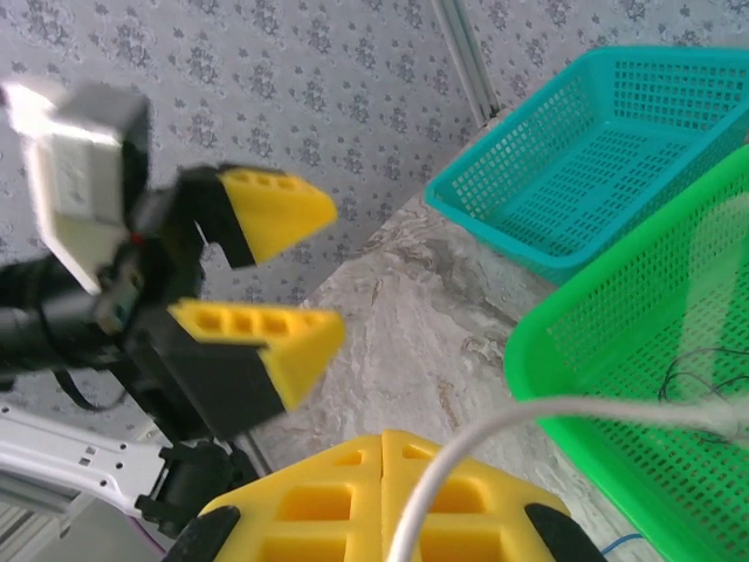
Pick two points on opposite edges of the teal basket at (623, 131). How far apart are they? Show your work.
Real size ≈ 35.6 cm
Opposite edges: (482, 240), (726, 49)
Size in the image = √((726 - 482)² + (240 - 49)²) = 310 px
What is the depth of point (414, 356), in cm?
58.4
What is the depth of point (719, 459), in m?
0.365
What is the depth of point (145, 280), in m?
0.204
